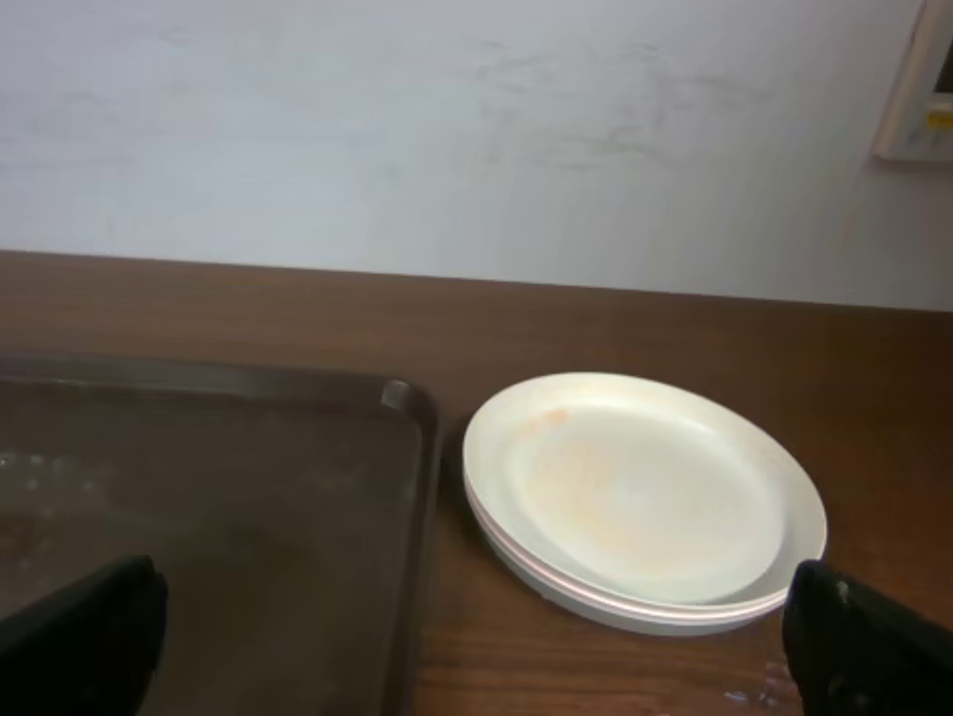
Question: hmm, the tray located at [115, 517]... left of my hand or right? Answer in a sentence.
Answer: Aligning the TCP with the tray located at [115, 517] requires a shift to the left.

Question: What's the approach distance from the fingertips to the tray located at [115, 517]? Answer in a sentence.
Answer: Along where the gripper points, the separation between its tips and the tray located at [115, 517] is 19.1 centimetres.

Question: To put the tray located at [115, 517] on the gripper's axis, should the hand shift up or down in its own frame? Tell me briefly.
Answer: Move down.

